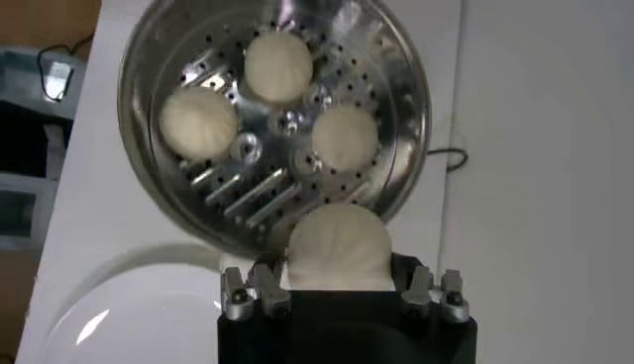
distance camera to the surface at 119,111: 0.278 meters.
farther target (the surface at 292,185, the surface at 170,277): The surface at 170,277.
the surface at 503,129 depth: 0.597 meters.
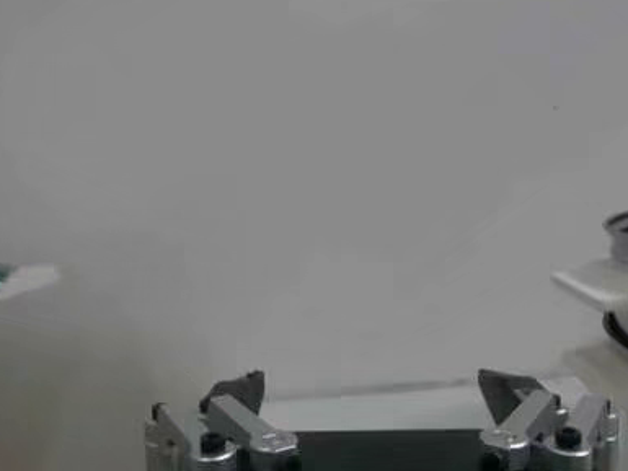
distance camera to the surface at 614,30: 0.585 meters.
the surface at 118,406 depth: 0.715 meters.
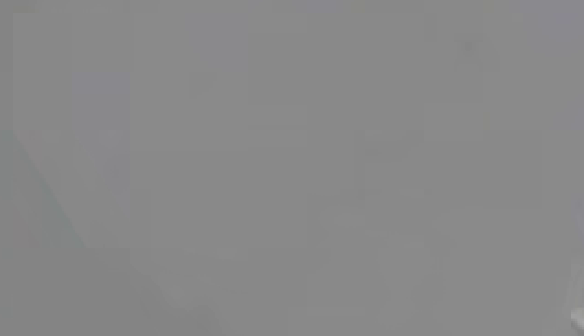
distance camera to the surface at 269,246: 0.580 meters.
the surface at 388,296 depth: 0.582 meters.
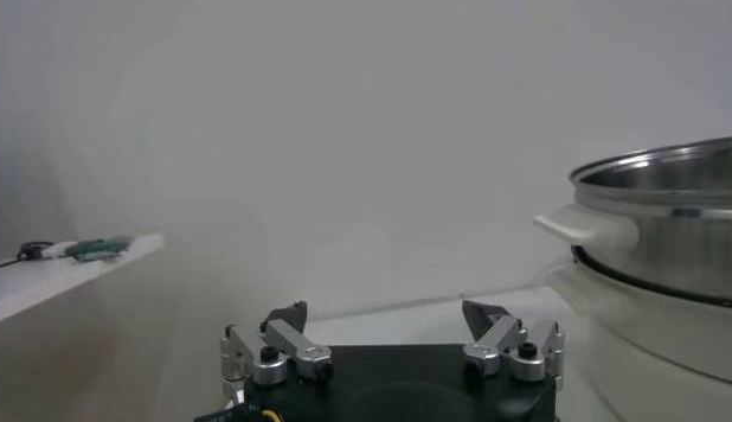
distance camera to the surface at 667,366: 0.281 meters.
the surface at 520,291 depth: 0.653 meters.
